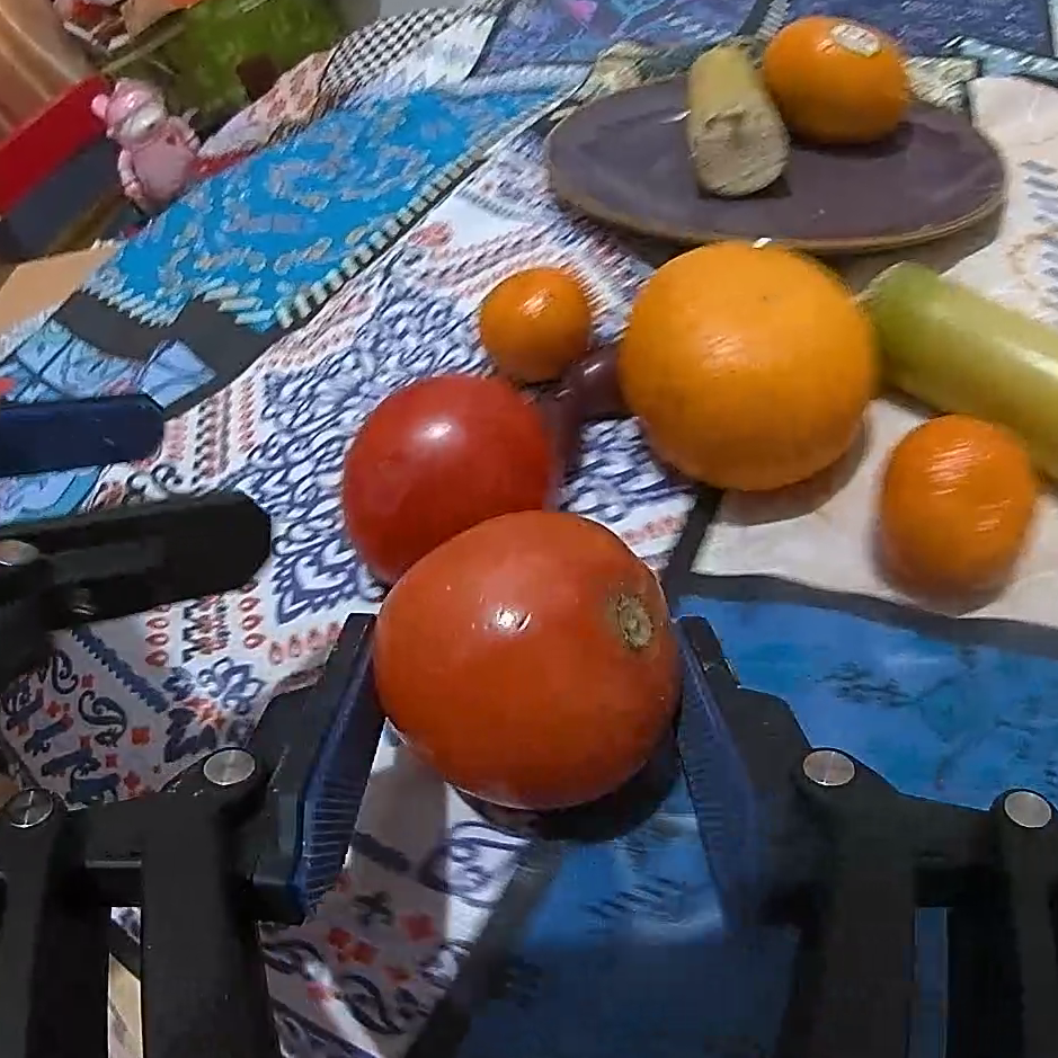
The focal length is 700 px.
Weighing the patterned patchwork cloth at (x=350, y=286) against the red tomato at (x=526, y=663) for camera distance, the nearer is the red tomato.
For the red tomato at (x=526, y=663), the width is 1.7in.
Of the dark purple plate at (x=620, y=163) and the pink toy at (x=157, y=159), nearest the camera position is the dark purple plate.
